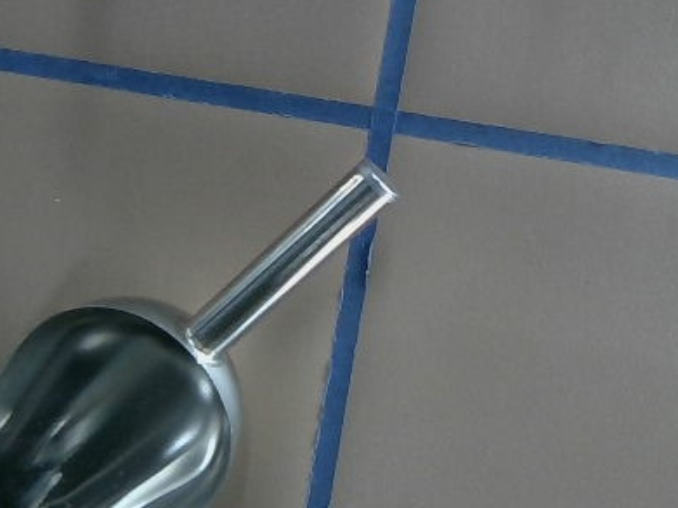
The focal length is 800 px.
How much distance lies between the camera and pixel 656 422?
1.120ft

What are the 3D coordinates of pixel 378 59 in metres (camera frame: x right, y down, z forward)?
(0.017, -0.082, 0.333)

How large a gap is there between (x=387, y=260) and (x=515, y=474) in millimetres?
107

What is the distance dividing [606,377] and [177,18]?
237 mm

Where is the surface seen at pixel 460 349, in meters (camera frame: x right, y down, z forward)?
(0.052, 0.041, 0.344)

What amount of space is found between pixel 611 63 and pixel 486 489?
0.19m

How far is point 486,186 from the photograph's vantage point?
335 mm

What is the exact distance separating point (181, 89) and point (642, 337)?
0.22 meters

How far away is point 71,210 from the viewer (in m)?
0.35

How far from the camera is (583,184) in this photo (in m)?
0.33

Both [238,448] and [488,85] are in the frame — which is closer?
[488,85]

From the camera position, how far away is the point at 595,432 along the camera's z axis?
0.34 meters

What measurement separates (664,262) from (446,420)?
11.4 centimetres

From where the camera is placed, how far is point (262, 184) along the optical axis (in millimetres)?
343

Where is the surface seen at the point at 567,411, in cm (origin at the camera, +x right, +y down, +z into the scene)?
(9.7, 6.7, 34.4)

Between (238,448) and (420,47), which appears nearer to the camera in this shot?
(420,47)

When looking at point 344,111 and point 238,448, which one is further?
point 238,448

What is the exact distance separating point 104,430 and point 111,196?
0.10 metres

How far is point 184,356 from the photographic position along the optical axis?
0.31m

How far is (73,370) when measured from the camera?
31.9cm

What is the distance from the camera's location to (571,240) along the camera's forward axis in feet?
1.10
